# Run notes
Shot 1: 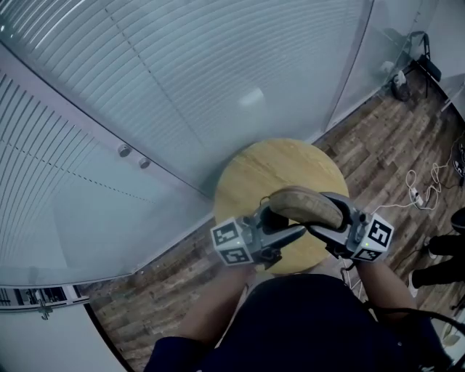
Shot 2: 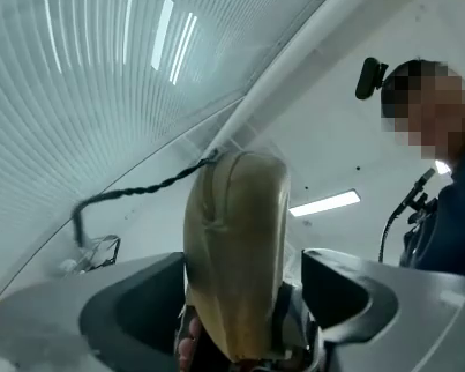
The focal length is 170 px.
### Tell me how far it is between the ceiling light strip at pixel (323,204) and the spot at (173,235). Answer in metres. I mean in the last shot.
It's about 2.5 metres.

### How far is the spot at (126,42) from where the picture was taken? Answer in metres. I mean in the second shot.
The camera is 0.3 metres from the spot at (126,42).

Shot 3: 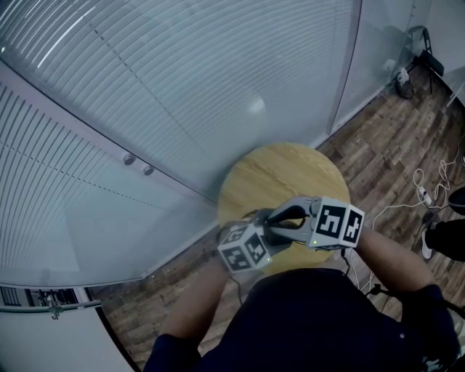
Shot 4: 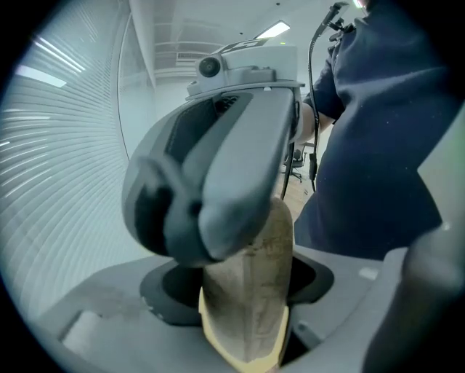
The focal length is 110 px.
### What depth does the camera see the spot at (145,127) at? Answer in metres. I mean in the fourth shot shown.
Estimated at 1.0 metres.

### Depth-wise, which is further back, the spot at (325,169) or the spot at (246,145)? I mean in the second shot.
It's the spot at (246,145).

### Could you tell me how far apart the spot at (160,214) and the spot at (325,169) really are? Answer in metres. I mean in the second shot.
About 2.9 metres.

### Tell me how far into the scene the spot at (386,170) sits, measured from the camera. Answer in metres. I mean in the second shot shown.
Around 2.0 metres.

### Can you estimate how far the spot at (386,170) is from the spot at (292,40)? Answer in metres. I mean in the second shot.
Close to 2.2 metres.

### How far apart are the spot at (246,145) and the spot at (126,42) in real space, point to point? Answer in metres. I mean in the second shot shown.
I'd say 3.1 metres.

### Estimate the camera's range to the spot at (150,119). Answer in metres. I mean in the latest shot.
The depth is 1.2 metres.

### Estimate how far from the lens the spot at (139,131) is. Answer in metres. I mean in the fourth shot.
0.8 metres.

